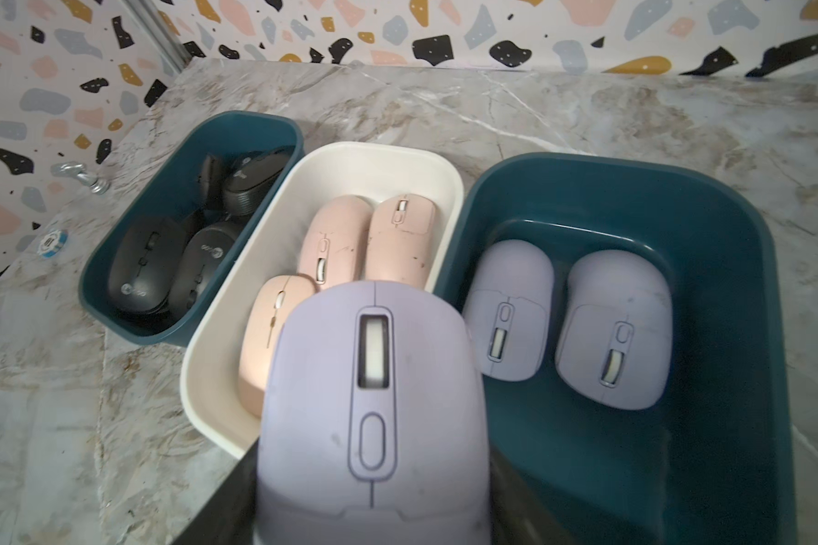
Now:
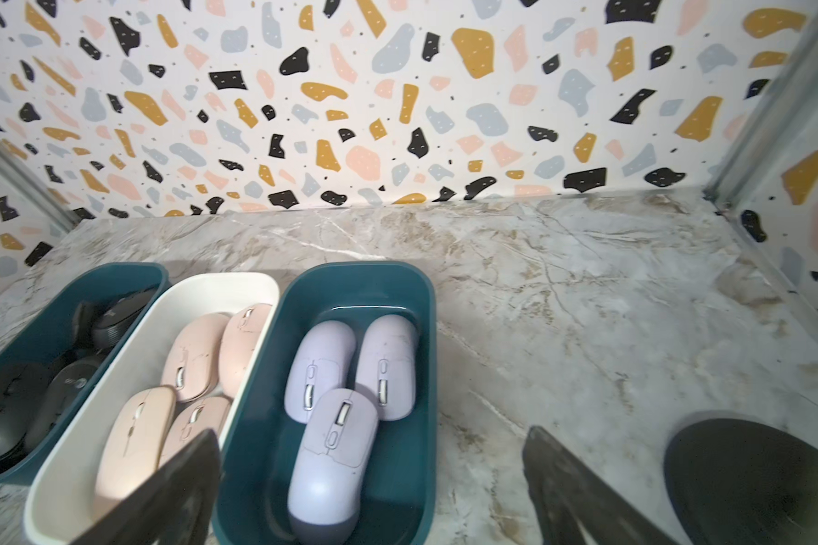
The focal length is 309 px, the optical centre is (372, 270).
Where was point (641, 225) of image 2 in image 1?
out of view
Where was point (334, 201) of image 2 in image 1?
[507, 60]
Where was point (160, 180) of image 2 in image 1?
[279, 6]
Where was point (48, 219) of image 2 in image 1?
[160, 52]
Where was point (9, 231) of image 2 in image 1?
[127, 61]
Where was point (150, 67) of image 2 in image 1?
out of view
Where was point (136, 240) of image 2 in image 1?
[251, 88]
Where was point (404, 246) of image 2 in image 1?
[634, 142]
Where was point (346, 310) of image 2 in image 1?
[536, 227]
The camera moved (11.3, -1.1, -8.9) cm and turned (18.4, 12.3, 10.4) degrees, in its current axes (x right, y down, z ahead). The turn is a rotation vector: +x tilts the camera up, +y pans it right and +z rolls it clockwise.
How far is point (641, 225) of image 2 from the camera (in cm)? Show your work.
In image 1: out of view, so can't triangulate
Depth ≈ 39.0 cm
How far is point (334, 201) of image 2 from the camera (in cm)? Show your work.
In image 1: (507, 60)
Lens distortion: small, but non-square pixels can throw off triangulation
Depth ≈ 56.7 cm
